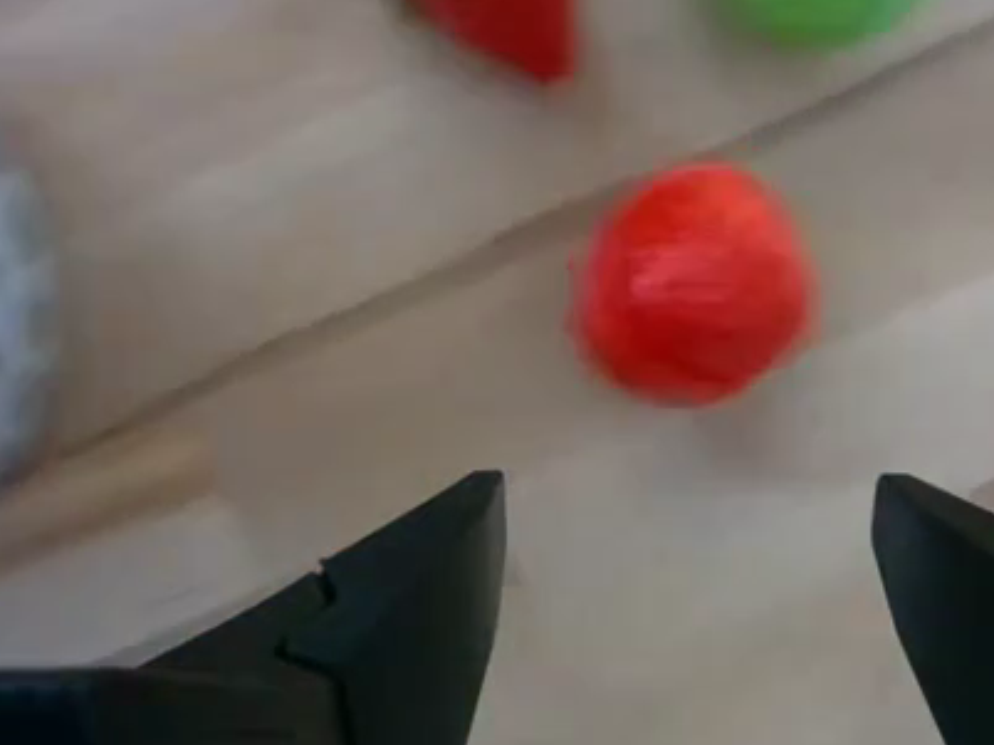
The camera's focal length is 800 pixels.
1. Pushing the red ball at [698, 288] from its right side in the image, would it travel toward the middle or the edge of the photo?
the middle
2. To get the red ball at [698, 288] out of the picture by the longest sideways route, do I slide it left or right?
left
